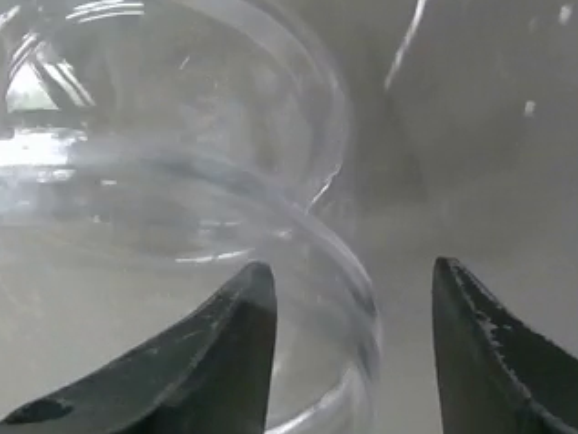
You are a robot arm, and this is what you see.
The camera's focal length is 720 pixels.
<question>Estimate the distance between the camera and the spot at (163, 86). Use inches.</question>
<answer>6.2</answer>
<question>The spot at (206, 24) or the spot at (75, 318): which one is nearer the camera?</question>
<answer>spot at (206, 24)</answer>
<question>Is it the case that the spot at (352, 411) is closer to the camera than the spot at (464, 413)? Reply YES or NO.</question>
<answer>NO</answer>
